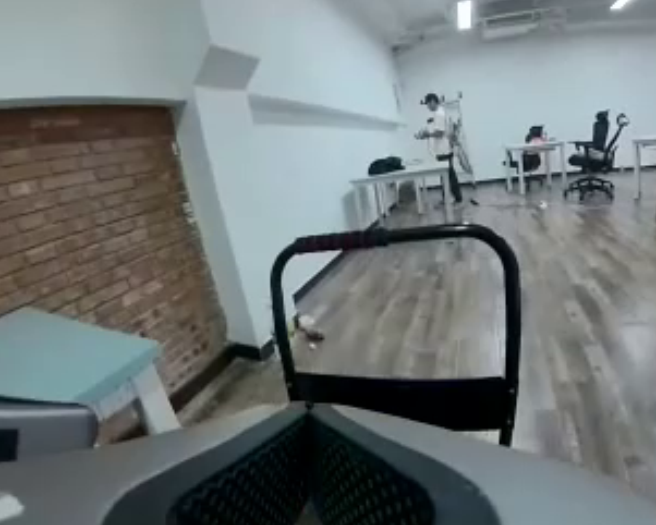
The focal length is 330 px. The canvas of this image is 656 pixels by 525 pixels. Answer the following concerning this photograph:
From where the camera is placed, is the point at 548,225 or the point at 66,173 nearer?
the point at 66,173

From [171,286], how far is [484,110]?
5.71 meters

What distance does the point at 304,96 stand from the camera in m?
2.43

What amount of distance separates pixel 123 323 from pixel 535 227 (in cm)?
351.4

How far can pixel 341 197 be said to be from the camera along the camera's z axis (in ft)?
10.65

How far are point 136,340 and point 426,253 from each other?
8.884ft

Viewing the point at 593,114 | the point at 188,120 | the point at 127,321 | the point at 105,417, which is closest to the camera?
the point at 105,417

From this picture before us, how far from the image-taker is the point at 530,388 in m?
1.16

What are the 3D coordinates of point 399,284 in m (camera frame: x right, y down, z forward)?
(0.532, 0.163, 2.403)

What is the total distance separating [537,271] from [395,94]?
14.237ft

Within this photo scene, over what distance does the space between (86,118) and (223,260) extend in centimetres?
89.8

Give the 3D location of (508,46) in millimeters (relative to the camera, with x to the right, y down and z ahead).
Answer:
(3120, -3613, 4570)

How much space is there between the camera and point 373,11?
408.3 cm

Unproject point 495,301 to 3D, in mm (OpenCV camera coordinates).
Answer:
(1009, 241, 1867)

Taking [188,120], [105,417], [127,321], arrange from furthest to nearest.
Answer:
[188,120] > [127,321] > [105,417]

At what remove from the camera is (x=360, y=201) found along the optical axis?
11.848 feet

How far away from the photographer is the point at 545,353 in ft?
4.36

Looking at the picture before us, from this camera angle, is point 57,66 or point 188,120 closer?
point 57,66

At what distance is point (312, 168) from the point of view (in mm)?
2753

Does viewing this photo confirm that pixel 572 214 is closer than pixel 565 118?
Yes

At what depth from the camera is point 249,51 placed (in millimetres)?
1443

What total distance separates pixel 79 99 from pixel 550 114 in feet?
20.51

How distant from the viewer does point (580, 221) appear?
2.91 meters
